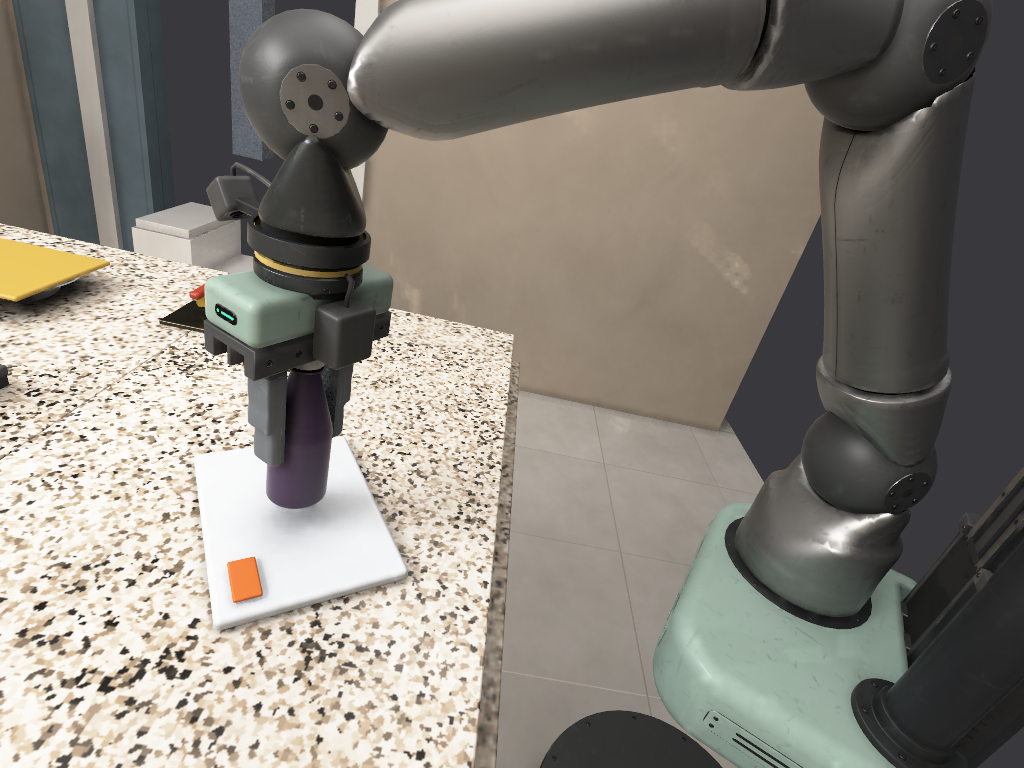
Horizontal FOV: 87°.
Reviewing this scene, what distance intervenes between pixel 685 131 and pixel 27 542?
7.474 ft

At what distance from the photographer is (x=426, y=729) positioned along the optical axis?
12.60 inches

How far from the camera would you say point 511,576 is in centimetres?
162.9

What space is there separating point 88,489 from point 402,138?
2.031 metres

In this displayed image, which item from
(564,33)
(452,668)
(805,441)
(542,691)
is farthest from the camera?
(542,691)

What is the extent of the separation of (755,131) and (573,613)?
1.885 meters

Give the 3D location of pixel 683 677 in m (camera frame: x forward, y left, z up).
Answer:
(0.507, -0.161, -0.275)

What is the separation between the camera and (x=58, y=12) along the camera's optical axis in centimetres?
199.5

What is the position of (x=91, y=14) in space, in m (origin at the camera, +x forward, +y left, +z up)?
(1.982, 1.543, 1.356)

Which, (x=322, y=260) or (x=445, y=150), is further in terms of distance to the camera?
(x=445, y=150)

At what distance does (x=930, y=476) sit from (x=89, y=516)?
715 millimetres

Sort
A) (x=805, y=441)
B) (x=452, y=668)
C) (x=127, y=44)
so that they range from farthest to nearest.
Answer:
(x=127, y=44) → (x=805, y=441) → (x=452, y=668)

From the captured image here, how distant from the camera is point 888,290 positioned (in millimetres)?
411

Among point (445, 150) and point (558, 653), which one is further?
point (445, 150)

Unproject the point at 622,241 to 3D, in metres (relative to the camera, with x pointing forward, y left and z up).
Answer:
(2.305, -0.472, 0.608)

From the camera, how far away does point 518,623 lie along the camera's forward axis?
1489 mm

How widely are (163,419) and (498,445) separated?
32.6 centimetres

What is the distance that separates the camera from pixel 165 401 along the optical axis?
53.4cm

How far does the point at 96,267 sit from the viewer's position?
2.255ft

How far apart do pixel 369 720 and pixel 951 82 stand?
1.695 ft

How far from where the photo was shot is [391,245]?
2351mm

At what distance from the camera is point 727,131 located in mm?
2093

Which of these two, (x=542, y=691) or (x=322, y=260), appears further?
(x=542, y=691)
